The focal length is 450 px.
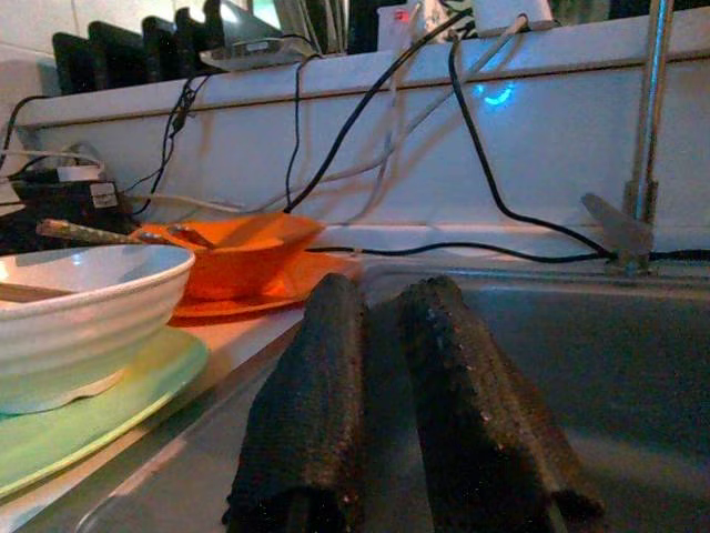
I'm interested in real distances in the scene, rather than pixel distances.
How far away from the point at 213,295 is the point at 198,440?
203 mm

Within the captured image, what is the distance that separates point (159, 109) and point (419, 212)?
40.9cm

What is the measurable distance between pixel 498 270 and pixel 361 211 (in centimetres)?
19.8

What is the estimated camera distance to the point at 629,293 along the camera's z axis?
1.351ft

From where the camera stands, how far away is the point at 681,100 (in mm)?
433

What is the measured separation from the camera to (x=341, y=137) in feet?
1.577

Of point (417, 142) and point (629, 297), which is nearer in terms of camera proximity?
point (629, 297)

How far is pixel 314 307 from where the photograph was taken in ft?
0.287

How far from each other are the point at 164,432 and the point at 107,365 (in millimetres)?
48

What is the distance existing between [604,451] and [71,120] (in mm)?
876

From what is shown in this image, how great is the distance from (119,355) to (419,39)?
1.449ft

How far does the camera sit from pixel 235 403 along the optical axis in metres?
0.251

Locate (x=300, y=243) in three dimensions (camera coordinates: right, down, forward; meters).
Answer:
(-0.050, -0.016, 0.404)

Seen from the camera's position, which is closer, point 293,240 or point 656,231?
point 293,240

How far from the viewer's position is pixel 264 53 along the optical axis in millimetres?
526

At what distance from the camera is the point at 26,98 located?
0.741 meters

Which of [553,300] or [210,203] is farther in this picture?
[210,203]

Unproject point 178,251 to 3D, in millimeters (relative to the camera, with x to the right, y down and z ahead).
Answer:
(-122, -7, 305)

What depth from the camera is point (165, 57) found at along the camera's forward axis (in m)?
0.712

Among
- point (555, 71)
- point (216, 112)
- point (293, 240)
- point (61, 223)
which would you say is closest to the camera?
point (61, 223)

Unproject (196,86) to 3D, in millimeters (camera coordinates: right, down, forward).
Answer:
(-216, -238, 603)

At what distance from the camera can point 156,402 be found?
0.214 m

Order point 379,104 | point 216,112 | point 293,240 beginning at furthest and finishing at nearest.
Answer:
point 216,112, point 379,104, point 293,240
